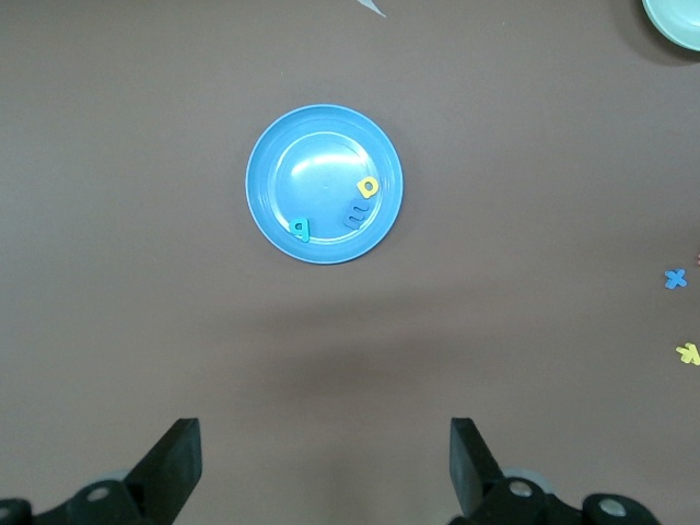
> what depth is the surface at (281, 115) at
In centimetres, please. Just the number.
54.2
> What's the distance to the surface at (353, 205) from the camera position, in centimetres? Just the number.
55.0
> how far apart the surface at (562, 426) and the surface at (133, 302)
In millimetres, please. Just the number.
626
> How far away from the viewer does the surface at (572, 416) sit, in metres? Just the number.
0.599
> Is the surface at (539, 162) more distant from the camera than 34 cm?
yes
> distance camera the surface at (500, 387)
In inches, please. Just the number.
23.4
